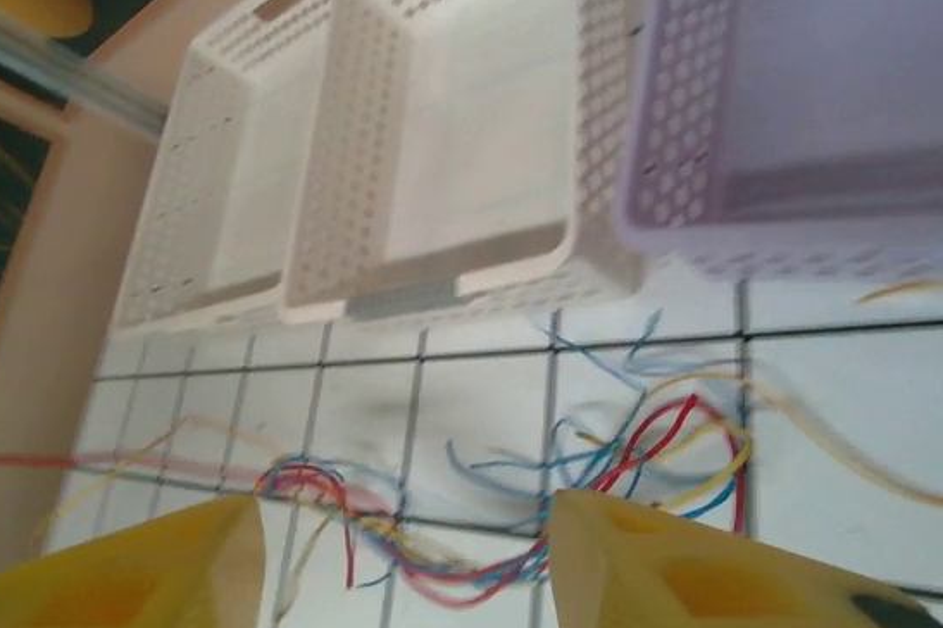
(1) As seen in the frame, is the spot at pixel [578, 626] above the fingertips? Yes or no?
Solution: no
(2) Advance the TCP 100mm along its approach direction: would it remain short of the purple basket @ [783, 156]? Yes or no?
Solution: yes
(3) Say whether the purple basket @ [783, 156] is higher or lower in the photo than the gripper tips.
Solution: higher
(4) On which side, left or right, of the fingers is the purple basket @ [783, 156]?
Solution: right
